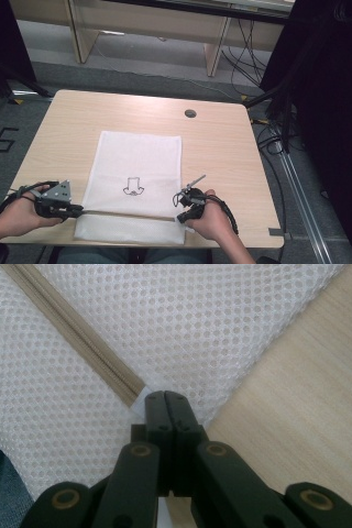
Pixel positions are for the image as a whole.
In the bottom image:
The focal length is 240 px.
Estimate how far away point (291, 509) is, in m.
0.054
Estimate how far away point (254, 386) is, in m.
0.104
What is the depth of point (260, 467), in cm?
10.6
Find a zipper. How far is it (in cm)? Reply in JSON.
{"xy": [74, 330], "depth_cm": 10.1}
